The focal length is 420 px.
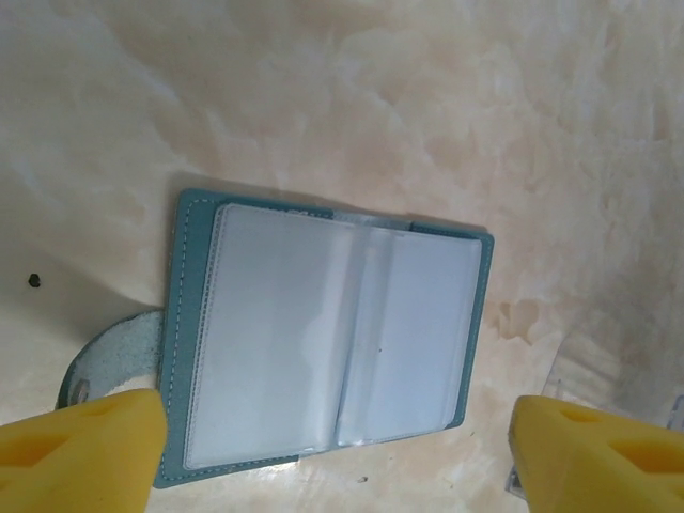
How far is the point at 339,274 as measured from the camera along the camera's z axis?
0.568ft

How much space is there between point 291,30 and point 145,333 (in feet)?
0.38

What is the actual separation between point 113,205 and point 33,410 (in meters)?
0.07

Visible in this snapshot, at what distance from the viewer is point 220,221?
14.5 centimetres

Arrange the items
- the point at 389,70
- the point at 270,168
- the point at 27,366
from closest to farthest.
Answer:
the point at 27,366
the point at 270,168
the point at 389,70

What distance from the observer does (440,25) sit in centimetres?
18.4

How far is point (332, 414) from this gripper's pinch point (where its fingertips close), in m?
0.09

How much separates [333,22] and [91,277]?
12.4 centimetres

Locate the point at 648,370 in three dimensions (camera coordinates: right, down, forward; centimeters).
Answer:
(27.3, 9.6, 36.3)

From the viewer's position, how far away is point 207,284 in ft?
0.47

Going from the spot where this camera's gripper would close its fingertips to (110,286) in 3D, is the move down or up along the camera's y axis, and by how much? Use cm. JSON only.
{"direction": "up", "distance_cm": 2.6}

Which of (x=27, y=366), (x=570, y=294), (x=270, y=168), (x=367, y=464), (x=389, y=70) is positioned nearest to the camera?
(x=27, y=366)

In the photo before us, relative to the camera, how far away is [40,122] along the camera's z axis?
11.5cm

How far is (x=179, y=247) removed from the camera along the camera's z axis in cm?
13.9

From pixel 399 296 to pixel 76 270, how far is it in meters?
0.13

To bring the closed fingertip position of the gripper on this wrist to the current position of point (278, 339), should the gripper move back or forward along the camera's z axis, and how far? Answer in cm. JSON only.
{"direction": "forward", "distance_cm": 6.4}

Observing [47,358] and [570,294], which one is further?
[570,294]

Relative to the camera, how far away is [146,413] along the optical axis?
0.09 meters

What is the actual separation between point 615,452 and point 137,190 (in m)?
0.14

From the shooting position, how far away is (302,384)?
0.17 metres

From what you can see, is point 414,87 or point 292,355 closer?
point 292,355

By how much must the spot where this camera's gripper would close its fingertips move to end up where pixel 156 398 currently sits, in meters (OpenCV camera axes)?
(-0.040, -0.004, -0.002)

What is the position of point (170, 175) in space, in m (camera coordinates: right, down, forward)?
(-0.053, -0.027, 0.135)

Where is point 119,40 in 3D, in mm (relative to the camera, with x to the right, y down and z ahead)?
(-63, -65, 122)

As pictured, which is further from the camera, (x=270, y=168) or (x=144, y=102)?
(x=270, y=168)

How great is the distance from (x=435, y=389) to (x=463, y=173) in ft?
0.36

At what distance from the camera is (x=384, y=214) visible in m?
0.18
